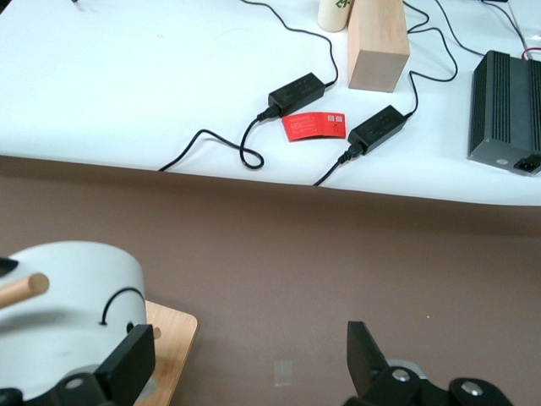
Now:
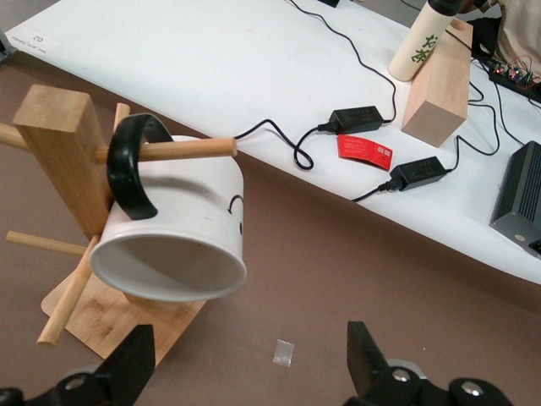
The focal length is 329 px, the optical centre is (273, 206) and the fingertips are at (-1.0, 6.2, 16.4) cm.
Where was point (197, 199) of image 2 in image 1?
[50, 332]
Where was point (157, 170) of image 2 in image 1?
[1, 313]
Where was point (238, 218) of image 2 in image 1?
[122, 320]
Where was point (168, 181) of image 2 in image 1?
[14, 322]
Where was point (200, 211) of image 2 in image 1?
[54, 347]
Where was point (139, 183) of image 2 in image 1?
out of view
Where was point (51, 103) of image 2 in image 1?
out of view
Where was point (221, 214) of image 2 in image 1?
[88, 335]
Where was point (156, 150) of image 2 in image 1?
out of view
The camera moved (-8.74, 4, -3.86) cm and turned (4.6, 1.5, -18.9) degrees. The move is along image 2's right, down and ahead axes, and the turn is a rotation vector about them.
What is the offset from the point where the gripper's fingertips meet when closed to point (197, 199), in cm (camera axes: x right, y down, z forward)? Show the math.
In image 1: (50, 332)
Lens distortion: small
With the camera's turn undone = (50, 332) rotated by (-4.6, -1.5, 18.9) degrees = (-3, 280)
Shift in x = -3 − 197 = -200 px
Pixels from centre = -3 − 273 = -276 px
Depth = (focal length × move right − pixels from centre × move ahead) / shift = (329 × (-8.74) − (-276) × (-3.86)) / (-200) = (-2875.46 − 1065.36) / (-200) = -3940.82 / (-200) = 19.7 cm
Right of the camera = (x − centre x) × depth / focal length = (197 − 273) × 19.7 / 329 = -4.6 cm
Down from the camera = (y − centre y) × depth / focal length = (199 − 206) × 19.7 / 329 = -0.4 cm
Offset = (right, down, depth) − fingertips = (-4.6, -0.4, 19.7) − (-1.0, 6.2, 16.4) = (-3.6, -6.6, 3.3) cm
Between the fingers? no
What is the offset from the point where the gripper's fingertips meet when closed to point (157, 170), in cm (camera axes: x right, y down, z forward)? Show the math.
In image 1: (1, 313)
Lens distortion: small
With the camera's turn undone = (1, 313) rotated by (-4.6, -1.5, 18.9) degrees = (-45, 245)
Shift in x = -45 − 157 = -202 px
Pixels from centre = -45 − 273 = -318 px
Depth = (focal length × move right − pixels from centre × move ahead) / shift = (329 × (-8.74) − (-318) × (-3.86)) / (-202) = (-2875.46 − 1227.48) / (-202) = -4102.94 / (-202) = 20.3 cm
Right of the camera = (x − centre x) × depth / focal length = (157 − 273) × 20.3 / 329 = -7.2 cm
Down from the camera = (y − centre y) × depth / focal length = (170 − 206) × 20.3 / 329 = -2.2 cm
Offset = (right, down, depth) − fingertips = (-7.2, -2.2, 20.3) − (-1.0, 6.2, 16.4) = (-6.2, -8.4, 3.9) cm
Between the fingers? no
